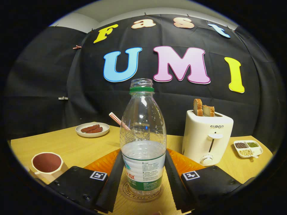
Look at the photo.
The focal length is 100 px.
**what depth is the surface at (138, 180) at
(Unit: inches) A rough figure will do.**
It's roughly 4in from the lens.

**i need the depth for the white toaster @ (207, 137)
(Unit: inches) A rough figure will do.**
It's 7in away.

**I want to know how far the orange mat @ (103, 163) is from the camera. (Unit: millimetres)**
Roughly 90mm from the viewpoint.

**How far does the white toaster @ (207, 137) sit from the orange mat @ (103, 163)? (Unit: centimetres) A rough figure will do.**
Close to 21cm.

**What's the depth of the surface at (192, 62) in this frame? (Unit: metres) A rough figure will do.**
Close to 0.48m.

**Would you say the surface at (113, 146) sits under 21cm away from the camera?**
No

